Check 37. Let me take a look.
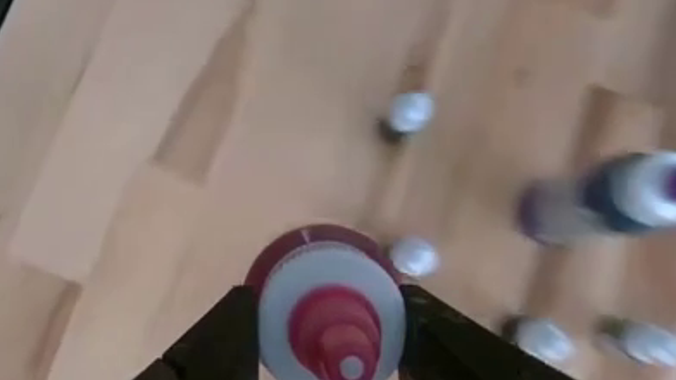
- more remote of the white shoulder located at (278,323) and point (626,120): Point (626,120).
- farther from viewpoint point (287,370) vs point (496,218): Point (496,218).
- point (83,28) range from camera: 29.8 cm.
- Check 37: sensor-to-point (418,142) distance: 31.6 cm.
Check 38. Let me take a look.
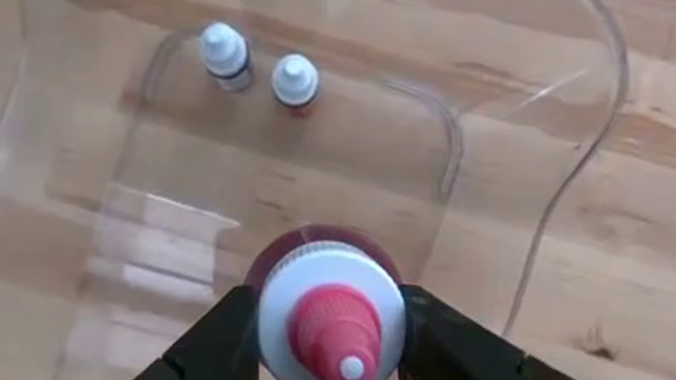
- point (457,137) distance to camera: 26.1 cm.
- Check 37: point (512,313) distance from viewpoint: 31.0 cm.
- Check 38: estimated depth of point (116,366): 25.0 cm.
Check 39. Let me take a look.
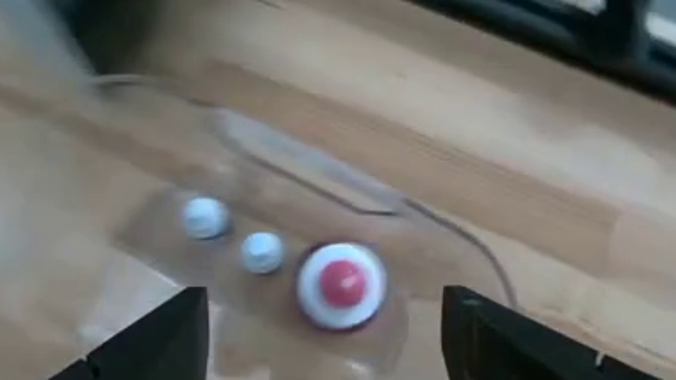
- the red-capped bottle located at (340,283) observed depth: 21.3 cm.
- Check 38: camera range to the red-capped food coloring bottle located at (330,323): 9.1 cm.
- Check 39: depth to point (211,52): 29.9 cm.
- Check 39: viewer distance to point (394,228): 28.8 cm.
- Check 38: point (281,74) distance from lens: 21.8 cm.
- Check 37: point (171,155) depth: 29.4 cm.
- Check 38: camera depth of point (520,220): 26.1 cm.
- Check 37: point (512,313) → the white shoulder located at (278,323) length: 24.2 cm.
